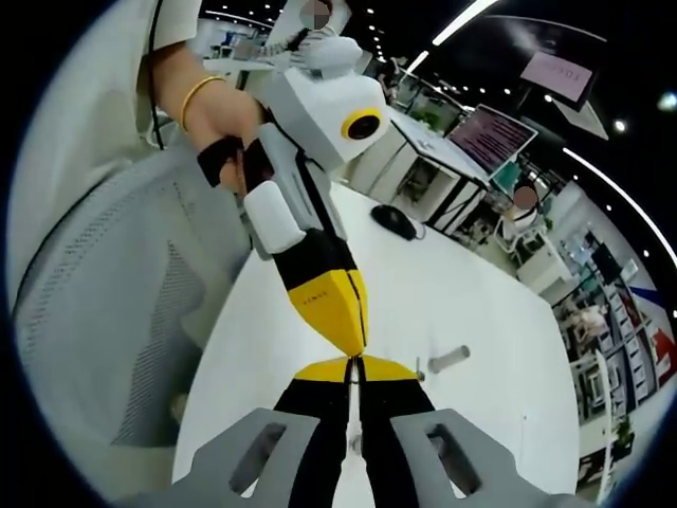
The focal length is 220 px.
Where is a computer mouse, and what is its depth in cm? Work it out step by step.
Pixel: (384, 214)
Edge pixels: (373, 208), (416, 232)
Size in the image = √((416 − 373)² + (232 − 208)²) = 49 px
Real size ≈ 10.7 cm
Distance from the camera = focal length × real size / size in the image = 220 × 10.7 / 49 = 48.0 cm
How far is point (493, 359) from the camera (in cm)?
35.2
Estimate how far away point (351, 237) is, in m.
0.40
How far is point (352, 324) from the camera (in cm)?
10.3
